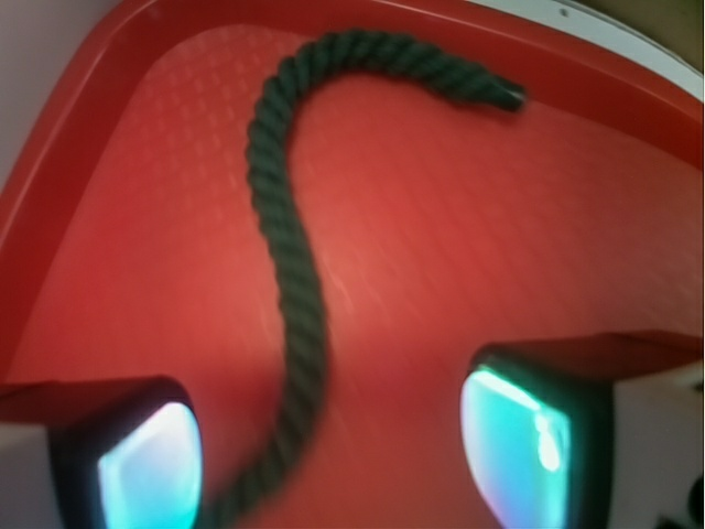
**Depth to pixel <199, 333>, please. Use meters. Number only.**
0.110

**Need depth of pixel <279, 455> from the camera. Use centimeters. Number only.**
10.0

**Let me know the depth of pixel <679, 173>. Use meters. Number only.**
0.113

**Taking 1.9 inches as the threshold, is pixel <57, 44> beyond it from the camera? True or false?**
true

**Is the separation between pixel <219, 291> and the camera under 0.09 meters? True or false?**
false

